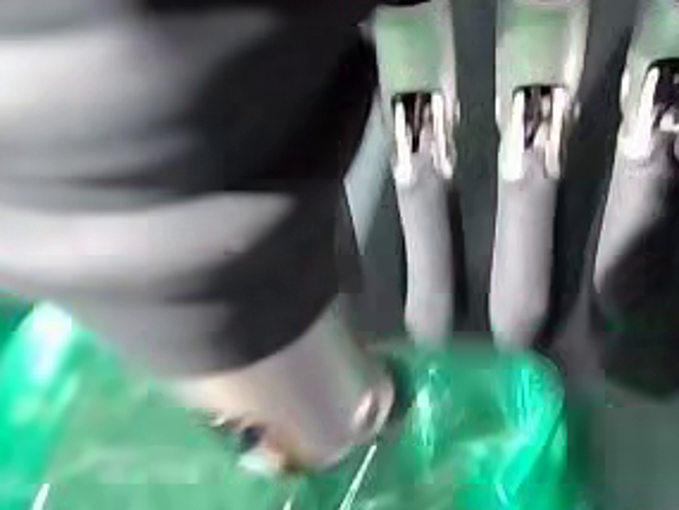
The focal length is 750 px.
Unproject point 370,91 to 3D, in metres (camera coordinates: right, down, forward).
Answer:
(0.003, -0.016, 0.075)

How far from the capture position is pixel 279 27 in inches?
2.23

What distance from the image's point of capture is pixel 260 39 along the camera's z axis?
2.22 inches

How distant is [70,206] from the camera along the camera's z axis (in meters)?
0.063

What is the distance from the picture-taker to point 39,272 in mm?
67

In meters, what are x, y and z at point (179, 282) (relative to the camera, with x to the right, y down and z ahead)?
(-0.014, 0.003, 0.068)

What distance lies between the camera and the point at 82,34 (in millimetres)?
52

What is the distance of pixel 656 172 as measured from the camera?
11.9cm

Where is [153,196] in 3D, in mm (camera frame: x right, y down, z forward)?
(-15, -4, 62)

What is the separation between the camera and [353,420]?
10.0 centimetres

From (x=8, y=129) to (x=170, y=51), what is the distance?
0.012 metres

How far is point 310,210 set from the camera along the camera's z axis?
71 mm

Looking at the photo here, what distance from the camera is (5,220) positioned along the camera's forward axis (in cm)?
6.4
